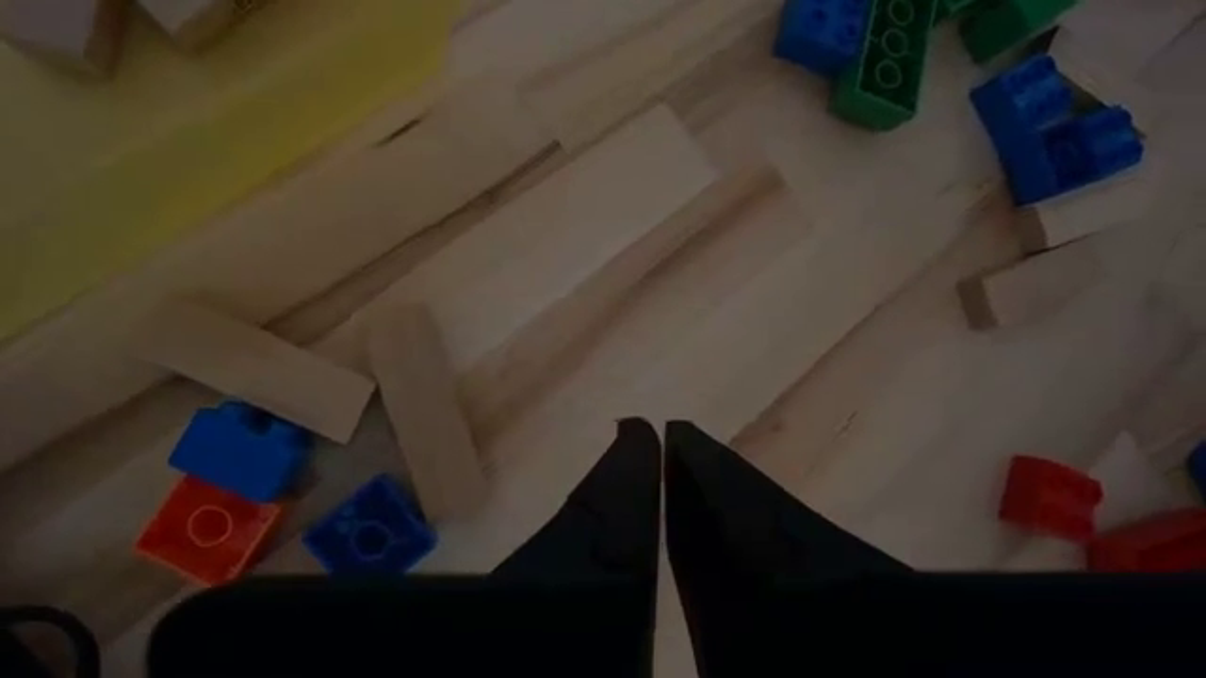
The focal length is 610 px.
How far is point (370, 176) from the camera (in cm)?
23.8
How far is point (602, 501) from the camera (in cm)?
7.3
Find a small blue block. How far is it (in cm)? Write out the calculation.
Pixel: (240, 449)
Endpoints: (225, 488), (259, 410)
Size in pixels = √((259 - 225)² + (488 - 410)²) = 85 px
Actual size ≈ 2.8 cm
Distance from the camera = focal length · actual size / size in pixels = 610 · 2.8 / 85 = 20.1 cm
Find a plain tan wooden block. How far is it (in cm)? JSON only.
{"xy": [61, 40], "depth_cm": 20.2}
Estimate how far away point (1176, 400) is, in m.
0.325
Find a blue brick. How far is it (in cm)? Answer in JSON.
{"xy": [826, 38], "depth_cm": 26.6}
